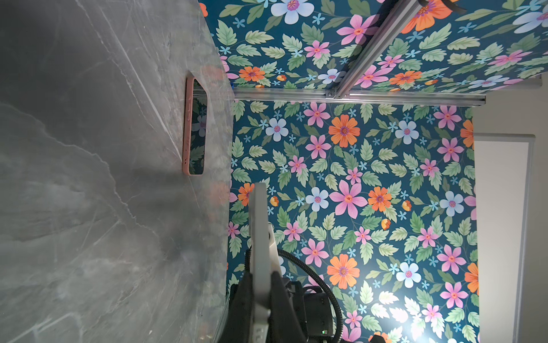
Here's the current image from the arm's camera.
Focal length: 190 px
Checking: how far is point 363,121 from my camera right now? (in mm) Leave out the unit. Answer: 729
Checking: how far is point 366,54 from my camera right now? (in mm) Leave out the unit. Answer: 474
Checking: how far is point 368,138 from my camera right now? (in mm) Leave out the unit. Answer: 726
Checking: how far is point 90,326 from my camera right now? (in mm) Leave out the unit. Answer: 151
